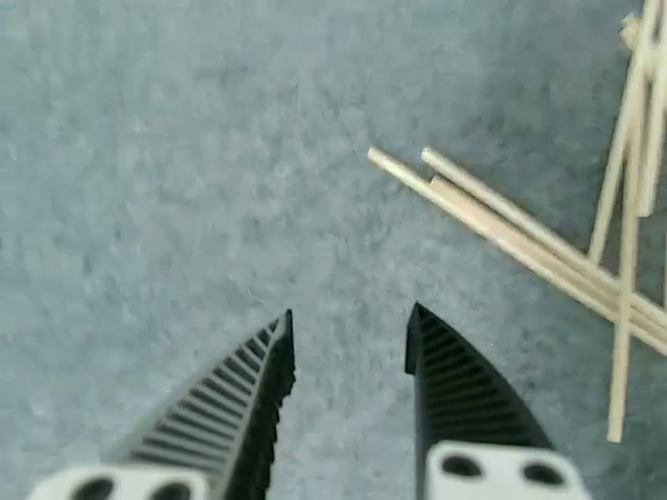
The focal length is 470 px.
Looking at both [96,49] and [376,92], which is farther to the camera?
[96,49]

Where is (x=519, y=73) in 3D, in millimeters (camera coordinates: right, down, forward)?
(103, -97, 258)

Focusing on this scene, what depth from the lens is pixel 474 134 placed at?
26.1 centimetres

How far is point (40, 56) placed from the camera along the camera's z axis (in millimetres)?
311

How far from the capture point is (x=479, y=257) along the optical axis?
259mm

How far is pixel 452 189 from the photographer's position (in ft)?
0.855

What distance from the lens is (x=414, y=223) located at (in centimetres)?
26.6

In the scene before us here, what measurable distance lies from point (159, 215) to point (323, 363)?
0.446 feet

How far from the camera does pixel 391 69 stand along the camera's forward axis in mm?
270

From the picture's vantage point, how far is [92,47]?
0.304 m

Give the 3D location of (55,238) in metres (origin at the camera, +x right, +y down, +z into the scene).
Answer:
(-0.178, -0.008, 0.306)

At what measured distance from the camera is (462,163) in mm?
262

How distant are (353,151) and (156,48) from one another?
0.143m

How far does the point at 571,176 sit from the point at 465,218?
0.059m

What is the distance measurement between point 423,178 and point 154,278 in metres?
0.174

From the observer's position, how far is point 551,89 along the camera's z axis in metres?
0.255

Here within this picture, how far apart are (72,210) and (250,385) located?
10.22 inches

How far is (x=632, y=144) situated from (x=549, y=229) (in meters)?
0.061

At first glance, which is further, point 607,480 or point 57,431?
point 57,431

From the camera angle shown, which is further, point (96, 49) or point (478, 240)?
point (96, 49)

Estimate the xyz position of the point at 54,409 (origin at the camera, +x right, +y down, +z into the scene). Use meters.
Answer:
(-0.178, 0.102, 0.304)
